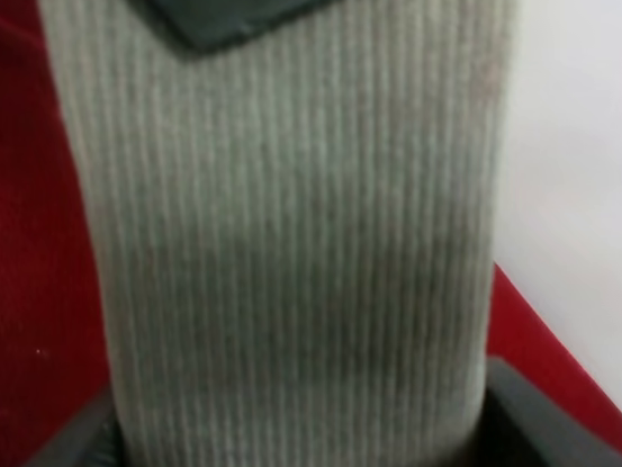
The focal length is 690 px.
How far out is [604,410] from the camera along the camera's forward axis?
0.40 meters

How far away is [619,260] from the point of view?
412 millimetres

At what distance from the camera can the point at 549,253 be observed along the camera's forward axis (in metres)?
0.42

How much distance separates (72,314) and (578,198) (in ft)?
0.96

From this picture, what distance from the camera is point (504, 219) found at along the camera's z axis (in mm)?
432

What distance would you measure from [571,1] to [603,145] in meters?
0.09

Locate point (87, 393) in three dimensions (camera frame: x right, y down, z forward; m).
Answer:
(-0.089, 0.063, 0.274)

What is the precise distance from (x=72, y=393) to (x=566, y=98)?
31.9 cm

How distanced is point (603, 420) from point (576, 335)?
5.1cm

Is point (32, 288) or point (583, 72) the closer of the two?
point (32, 288)

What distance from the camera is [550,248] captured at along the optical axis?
0.42 meters

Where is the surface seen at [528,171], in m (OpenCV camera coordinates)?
(0.133, -0.038, 0.425)

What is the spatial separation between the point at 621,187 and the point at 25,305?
329 mm

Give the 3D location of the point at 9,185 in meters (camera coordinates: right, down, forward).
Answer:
(-0.137, -0.022, 0.318)

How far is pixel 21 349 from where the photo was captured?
27.2cm

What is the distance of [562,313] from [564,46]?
0.16 m

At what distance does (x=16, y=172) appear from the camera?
32.5cm

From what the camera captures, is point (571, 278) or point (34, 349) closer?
point (34, 349)

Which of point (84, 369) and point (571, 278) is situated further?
point (571, 278)

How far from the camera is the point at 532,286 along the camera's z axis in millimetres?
428

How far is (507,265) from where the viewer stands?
1.420ft
